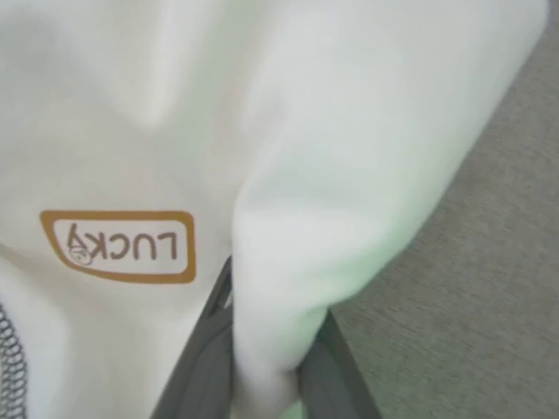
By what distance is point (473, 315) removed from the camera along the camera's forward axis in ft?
0.445

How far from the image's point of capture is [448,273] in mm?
139

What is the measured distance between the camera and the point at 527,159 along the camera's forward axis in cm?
15.8

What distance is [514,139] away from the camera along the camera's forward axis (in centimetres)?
16.1

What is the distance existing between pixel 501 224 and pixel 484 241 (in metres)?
0.011

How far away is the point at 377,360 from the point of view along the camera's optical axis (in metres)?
0.129

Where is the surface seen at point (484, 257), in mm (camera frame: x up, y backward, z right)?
(-19, -142, 81)

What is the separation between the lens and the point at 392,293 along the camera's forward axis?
0.135 meters

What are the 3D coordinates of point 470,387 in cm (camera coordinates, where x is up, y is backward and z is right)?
(-6.5, -12.9, 7.0)

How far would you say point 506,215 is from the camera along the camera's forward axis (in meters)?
0.149

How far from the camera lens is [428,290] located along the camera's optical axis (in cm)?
13.6

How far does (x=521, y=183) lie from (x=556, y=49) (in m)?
0.086

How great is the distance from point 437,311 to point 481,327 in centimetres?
1.8

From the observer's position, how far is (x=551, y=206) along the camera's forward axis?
0.153 meters

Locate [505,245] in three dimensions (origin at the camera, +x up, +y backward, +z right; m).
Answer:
(-0.015, -0.145, 0.091)

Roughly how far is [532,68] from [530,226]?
8.3 centimetres
